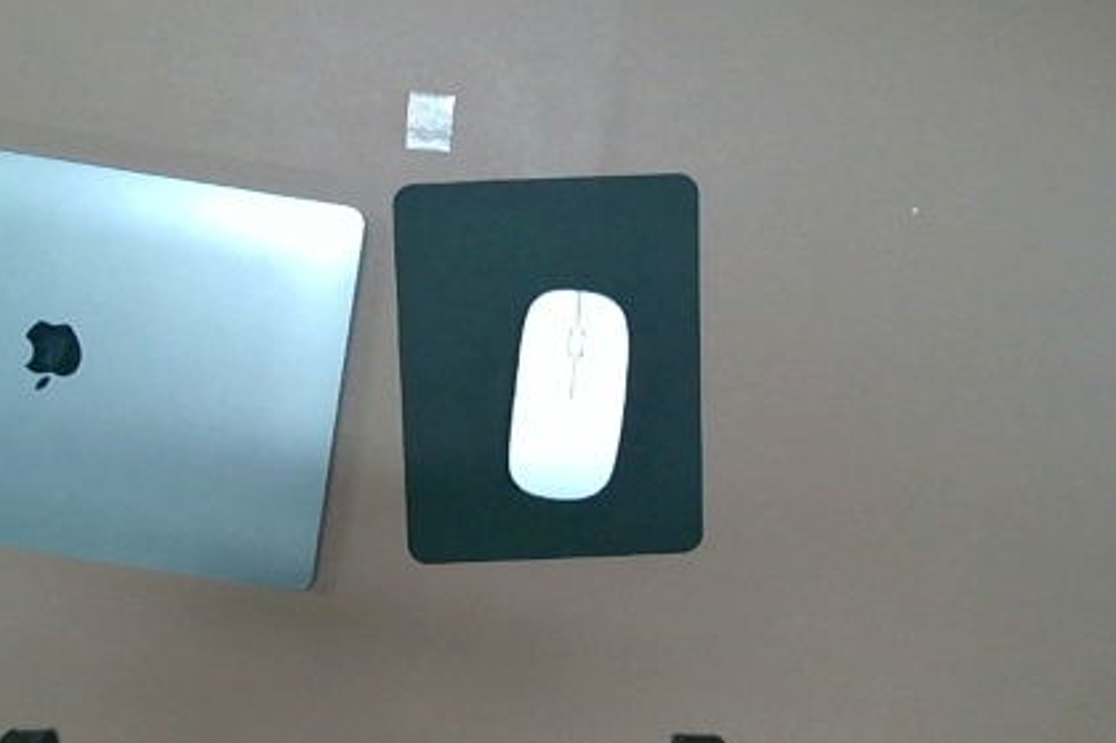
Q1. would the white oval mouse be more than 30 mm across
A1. yes

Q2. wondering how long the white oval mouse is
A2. ~115 mm

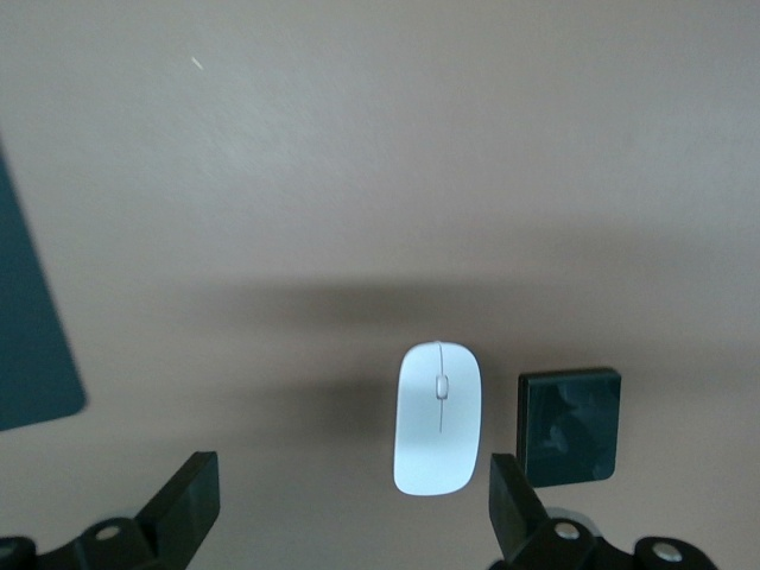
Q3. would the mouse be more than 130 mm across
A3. no

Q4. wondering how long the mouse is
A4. ~113 mm

